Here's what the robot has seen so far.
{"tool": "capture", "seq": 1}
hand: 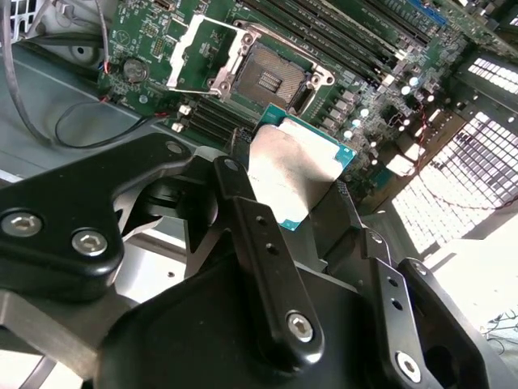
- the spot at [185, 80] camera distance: 29.8 centimeters
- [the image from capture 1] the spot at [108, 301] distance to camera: 6.5 centimeters
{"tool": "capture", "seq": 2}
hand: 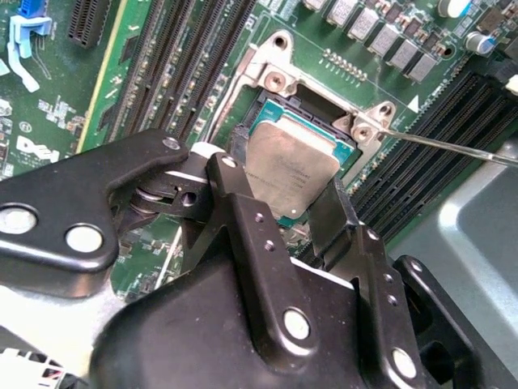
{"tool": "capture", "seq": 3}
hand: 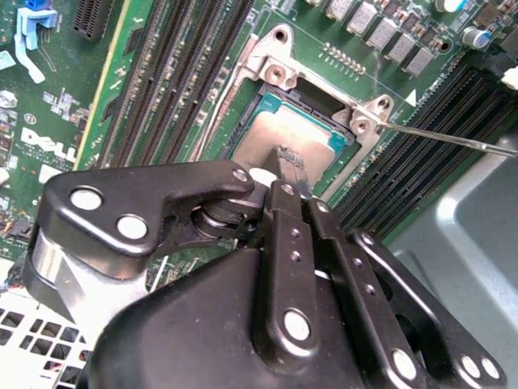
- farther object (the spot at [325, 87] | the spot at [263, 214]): The spot at [325, 87]
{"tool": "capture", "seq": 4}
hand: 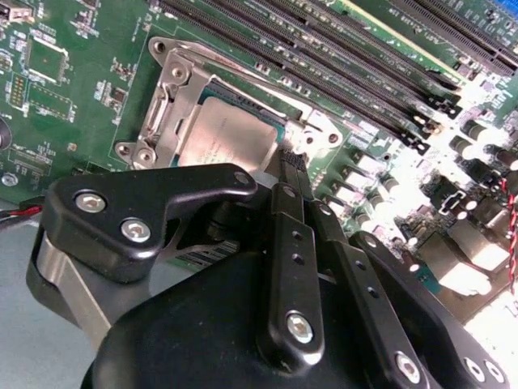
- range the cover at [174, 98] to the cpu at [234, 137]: 3.4 centimeters
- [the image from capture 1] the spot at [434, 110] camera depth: 29.8 centimeters
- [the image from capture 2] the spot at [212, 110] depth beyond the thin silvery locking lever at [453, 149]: 2.2 centimeters
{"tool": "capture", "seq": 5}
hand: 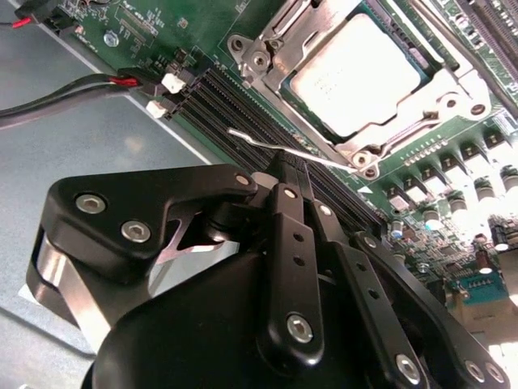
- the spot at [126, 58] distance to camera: 17.0 centimeters
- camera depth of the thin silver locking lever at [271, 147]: 17.6 centimeters
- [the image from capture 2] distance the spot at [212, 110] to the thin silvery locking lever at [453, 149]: 9.7 centimeters
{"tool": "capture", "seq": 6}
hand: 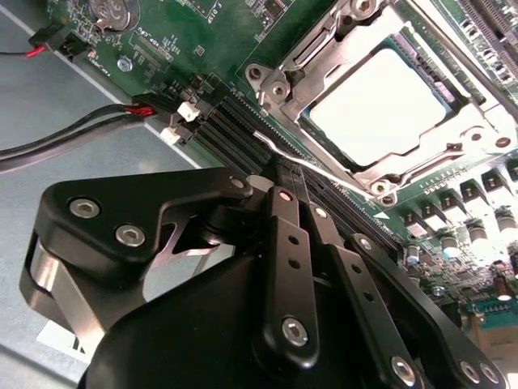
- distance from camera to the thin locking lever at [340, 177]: 16.8 centimeters
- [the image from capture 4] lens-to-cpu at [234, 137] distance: 15.5 centimeters
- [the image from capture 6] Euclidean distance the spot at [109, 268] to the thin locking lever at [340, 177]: 12.7 centimeters
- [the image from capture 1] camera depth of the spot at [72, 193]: 7.2 centimeters
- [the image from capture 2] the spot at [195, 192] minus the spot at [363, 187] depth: -5.9 centimeters
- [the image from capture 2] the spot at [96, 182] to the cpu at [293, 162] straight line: 8.8 centimeters
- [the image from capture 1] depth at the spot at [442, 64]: 28.4 centimeters
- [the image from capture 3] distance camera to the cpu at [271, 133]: 14.4 centimeters
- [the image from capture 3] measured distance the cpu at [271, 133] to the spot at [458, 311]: 11.5 centimeters
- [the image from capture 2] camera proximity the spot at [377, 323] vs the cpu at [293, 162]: The spot at [377, 323]
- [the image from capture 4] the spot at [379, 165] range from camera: 17.1 centimeters
